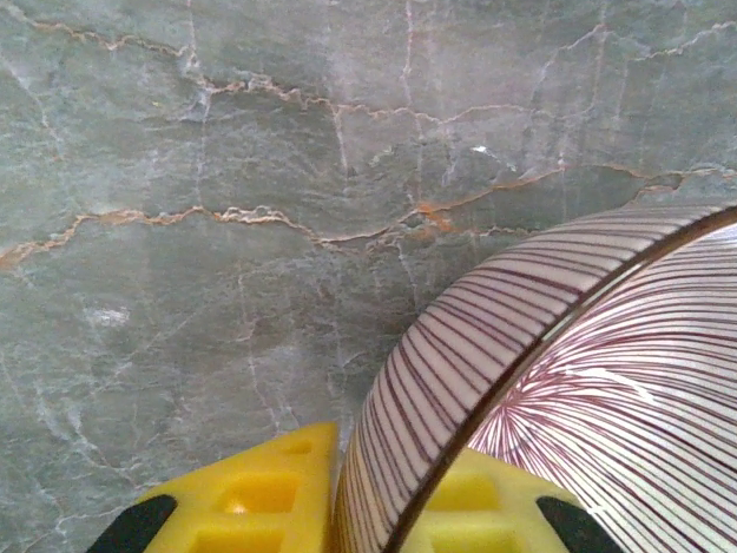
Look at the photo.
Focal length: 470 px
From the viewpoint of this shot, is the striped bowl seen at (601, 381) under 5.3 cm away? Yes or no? no
